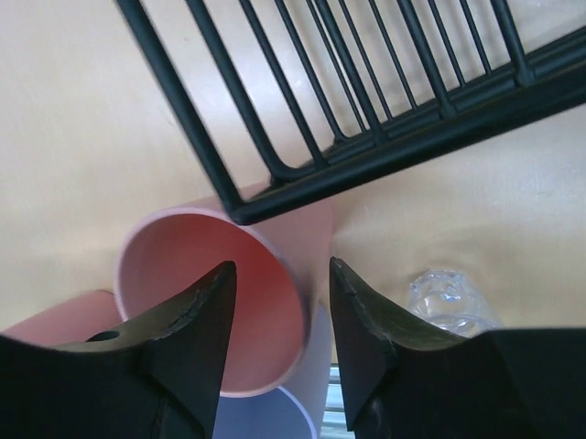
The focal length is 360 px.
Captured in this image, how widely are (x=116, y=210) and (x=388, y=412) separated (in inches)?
11.62

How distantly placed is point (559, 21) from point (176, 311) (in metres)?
0.229

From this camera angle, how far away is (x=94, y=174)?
297 mm

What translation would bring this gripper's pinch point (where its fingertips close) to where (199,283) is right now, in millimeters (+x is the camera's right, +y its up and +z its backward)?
(-25, 0, 34)

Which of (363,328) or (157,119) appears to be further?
(157,119)

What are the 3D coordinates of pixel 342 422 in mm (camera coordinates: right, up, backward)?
(41, -173, -310)

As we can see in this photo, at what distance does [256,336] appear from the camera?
0.598ft

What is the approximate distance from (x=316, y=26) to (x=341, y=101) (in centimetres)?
4.6

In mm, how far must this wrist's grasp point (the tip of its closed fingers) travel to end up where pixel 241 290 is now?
71

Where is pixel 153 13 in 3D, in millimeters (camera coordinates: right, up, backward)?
(-95, 141, -241)

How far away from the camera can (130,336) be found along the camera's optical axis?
7.4 centimetres

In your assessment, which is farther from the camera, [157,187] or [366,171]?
[157,187]

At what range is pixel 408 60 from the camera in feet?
0.683

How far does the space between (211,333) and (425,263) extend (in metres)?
0.179

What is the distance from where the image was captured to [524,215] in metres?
0.219

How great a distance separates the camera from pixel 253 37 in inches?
9.00

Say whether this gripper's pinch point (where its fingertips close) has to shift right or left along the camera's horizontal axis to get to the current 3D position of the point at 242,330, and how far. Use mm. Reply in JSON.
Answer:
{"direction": "left", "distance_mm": 22}

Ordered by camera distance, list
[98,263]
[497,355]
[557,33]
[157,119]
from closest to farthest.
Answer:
[497,355] → [557,33] → [157,119] → [98,263]

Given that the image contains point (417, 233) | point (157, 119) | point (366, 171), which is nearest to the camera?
point (366, 171)

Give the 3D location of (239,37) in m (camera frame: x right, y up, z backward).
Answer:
(-0.036, 0.119, -0.231)

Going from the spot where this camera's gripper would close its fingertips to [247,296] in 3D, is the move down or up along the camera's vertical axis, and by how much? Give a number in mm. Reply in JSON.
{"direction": "down", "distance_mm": 24}

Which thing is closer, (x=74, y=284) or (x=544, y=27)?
(x=544, y=27)

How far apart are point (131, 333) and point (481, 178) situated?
212 mm

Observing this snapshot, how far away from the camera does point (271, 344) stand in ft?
0.558

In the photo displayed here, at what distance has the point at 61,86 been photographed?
278 millimetres

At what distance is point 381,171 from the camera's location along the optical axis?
0.073 meters

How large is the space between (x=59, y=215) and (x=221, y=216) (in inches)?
10.57
